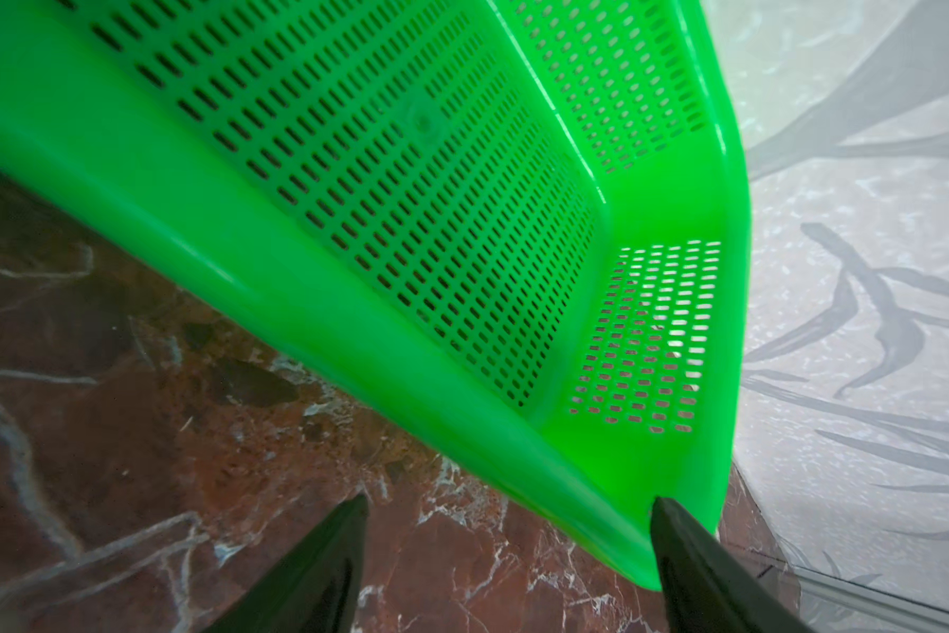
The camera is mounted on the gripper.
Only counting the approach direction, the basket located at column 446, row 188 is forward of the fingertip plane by 13.2cm.
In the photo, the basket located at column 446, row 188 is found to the left of the gripper.
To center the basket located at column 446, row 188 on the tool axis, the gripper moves 3.1cm left and 5.9cm up.
